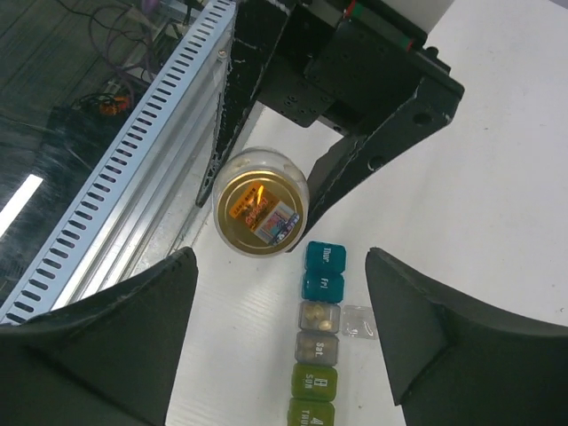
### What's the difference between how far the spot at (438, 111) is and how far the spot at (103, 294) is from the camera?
The spot at (438, 111) is farther by 1.8 in.

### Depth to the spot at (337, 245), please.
About 13.7 in.

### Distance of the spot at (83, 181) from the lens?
It's roughly 13.8 in from the lens.

